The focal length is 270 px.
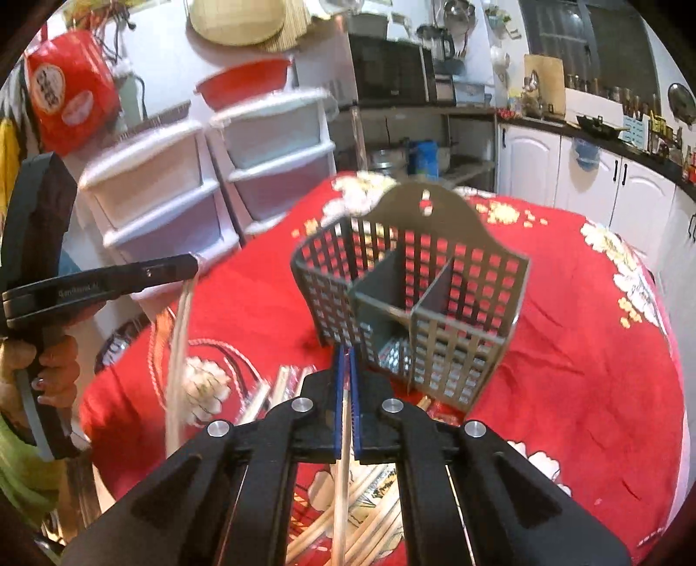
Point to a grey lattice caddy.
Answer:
(409, 301)

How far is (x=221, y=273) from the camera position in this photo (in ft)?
1.433

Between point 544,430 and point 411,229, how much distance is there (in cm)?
21.5

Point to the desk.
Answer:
(587, 362)

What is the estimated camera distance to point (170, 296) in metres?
0.597

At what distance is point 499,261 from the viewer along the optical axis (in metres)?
0.180

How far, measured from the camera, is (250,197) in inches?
26.59

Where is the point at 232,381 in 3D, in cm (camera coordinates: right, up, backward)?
(-12.4, -10.4, -26.1)

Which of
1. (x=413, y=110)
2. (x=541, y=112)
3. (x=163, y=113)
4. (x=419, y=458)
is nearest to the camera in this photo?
(x=419, y=458)

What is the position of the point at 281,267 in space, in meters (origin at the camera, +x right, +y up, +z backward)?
(-0.102, 0.031, -0.417)

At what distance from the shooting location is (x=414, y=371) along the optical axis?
20.5cm

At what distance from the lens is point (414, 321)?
165 millimetres

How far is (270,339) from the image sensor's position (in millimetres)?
301

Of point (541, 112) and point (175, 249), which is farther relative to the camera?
point (541, 112)

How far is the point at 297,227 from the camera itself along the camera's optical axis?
522mm

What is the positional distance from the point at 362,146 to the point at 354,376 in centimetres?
78.4

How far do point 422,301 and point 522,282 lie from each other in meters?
0.073

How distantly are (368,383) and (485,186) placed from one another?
1.836 meters

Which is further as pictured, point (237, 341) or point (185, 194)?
point (185, 194)
